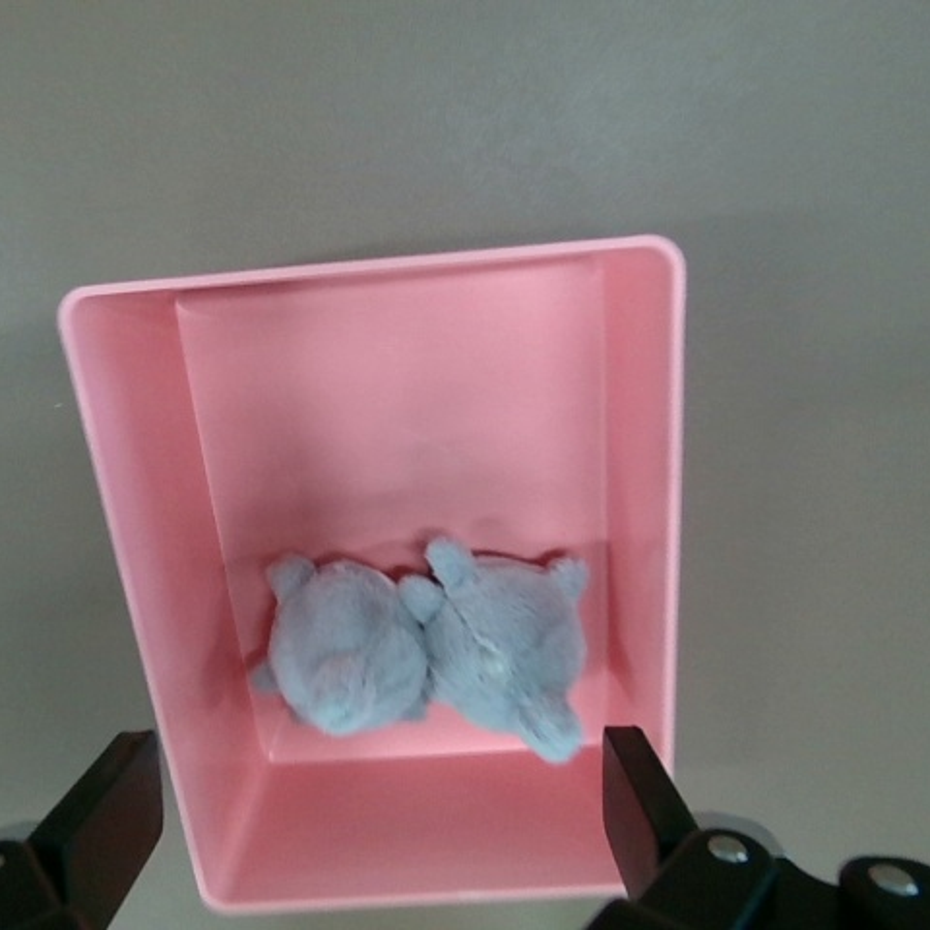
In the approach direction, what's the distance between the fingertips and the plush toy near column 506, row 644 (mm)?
199 millimetres
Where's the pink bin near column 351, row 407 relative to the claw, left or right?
left
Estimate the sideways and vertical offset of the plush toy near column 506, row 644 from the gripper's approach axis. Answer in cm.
right: 5.0 centimetres, down: 5.0 centimetres
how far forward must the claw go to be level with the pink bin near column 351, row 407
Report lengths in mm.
244 millimetres
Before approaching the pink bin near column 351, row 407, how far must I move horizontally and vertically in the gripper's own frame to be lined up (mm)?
left: 29 millimetres, up: 64 millimetres
